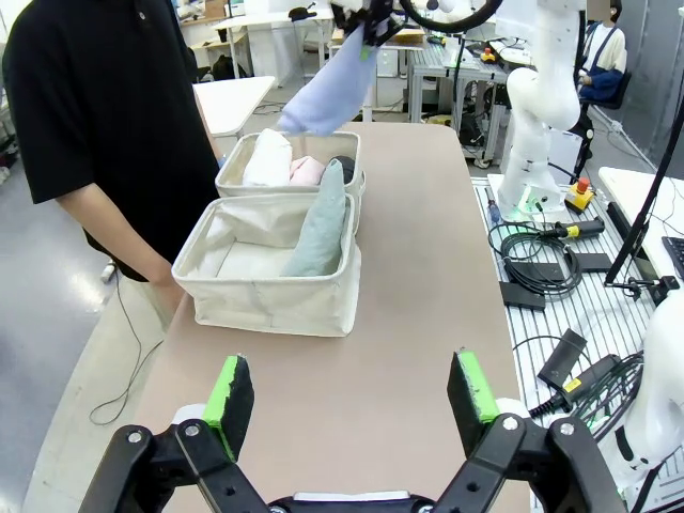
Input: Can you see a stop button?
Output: yes
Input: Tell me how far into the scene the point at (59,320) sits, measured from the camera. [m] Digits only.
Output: 1.8
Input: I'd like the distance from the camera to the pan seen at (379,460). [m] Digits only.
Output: pan not visible
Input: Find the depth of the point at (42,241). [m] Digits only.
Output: 2.3
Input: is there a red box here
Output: no
